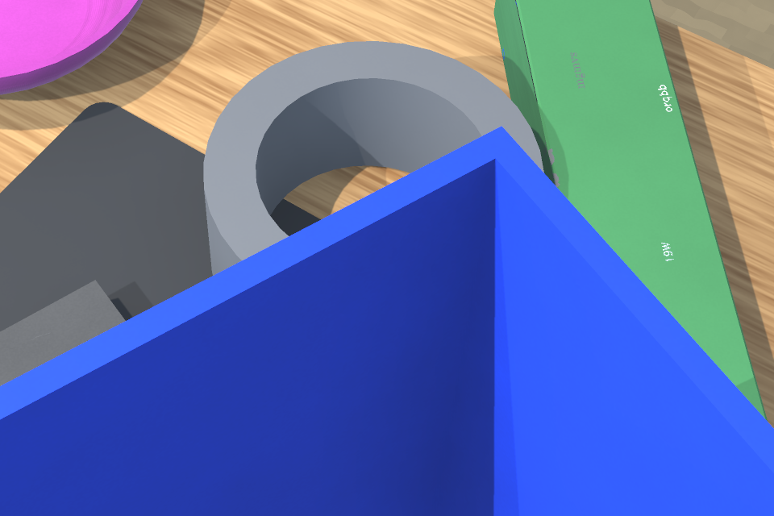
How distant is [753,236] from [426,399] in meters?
0.238

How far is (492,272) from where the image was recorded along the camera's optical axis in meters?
0.290

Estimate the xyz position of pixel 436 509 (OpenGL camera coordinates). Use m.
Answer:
(0.013, -0.065, -0.389)

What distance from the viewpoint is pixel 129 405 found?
9.98 inches

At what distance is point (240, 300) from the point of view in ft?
0.819

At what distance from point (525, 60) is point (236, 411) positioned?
0.278 m

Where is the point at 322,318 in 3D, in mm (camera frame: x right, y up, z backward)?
(-12, -11, -272)

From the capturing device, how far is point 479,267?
0.294 m

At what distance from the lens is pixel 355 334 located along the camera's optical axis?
0.285 m

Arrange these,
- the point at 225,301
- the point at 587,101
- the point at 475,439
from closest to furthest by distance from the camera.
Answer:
the point at 225,301
the point at 475,439
the point at 587,101

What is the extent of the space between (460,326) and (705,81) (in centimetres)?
29.2

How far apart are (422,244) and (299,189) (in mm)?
264

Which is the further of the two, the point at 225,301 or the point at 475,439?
the point at 475,439

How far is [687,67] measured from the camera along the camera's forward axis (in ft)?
1.887

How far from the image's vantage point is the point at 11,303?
1.645 feet

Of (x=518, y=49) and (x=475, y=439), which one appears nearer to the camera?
(x=475, y=439)

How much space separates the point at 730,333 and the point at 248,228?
0.152 m

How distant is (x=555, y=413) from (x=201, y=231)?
250 mm

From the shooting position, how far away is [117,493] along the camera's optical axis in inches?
10.84

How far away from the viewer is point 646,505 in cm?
27.9

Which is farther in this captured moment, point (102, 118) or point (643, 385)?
point (102, 118)

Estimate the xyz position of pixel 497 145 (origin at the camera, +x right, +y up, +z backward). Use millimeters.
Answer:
(20, 20, -268)

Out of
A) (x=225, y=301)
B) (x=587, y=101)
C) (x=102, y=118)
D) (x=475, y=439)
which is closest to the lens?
(x=225, y=301)
